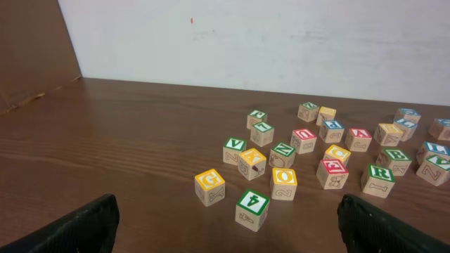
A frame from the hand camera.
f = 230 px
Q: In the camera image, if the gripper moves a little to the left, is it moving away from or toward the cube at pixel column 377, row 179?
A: away from
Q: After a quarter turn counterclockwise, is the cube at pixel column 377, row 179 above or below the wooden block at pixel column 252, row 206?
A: above
